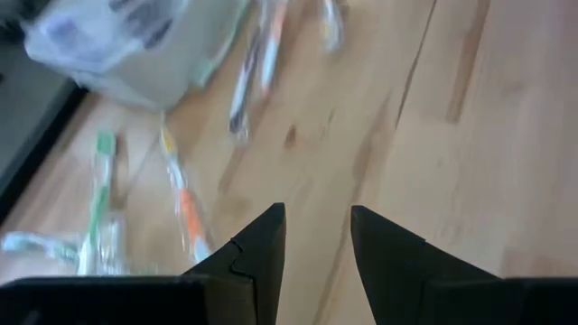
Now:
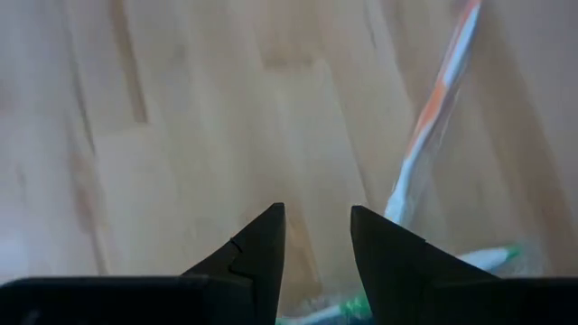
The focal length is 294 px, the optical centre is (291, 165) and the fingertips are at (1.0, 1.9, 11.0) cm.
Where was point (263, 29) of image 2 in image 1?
out of view
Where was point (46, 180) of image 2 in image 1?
[348, 125]
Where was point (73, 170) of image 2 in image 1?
[373, 129]
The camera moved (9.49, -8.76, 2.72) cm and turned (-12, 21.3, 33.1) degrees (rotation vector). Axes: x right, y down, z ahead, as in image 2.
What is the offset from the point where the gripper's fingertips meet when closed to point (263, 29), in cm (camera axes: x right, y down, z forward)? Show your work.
Match in image 1: out of view, so can't triangulate
Depth by eye ≈ 20.3 cm
Right of the camera = (x − centre x) × depth / focal length = (263 − 291) × 20.3 / 294 = -1.9 cm
Down from the camera = (y − centre y) × depth / focal length = (29 − 165) × 20.3 / 294 = -9.4 cm
Offset = (right, down, depth) − fingertips = (-1.9, -9.4, 20.3) − (1.0, 1.9, 11.0) = (-2.9, -11.3, 9.3) cm
Would closing now pinch that exact spot? no
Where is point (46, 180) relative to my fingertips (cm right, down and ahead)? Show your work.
Match in image 1: (348, 125)
Lens distortion: small
Corrected for the turn = (348, 125) rotated by (12, -21.3, -33.1) degrees = (191, 67)
Parallax in x = 191 − 46 = 145 px
Pixels from centre = 191 − 291 = -100 px
Depth = (focal length × move right − pixels from centre × move ahead) / parallax = (294 × 9.49 − (-100) × 2.72) / 145 = (2790.06 − (-272)) / 145 = 3062.06 / 145 = 21.1 cm
Right of the camera ≈ -17.9 cm
Down from the camera ≈ 1.1 cm
Offset = (right, down, depth) − fingertips = (-17.9, 1.1, 21.1) − (1.0, 1.9, 11.0) = (-18.9, -0.8, 10.1) cm
Would closing now pinch that exact spot? no
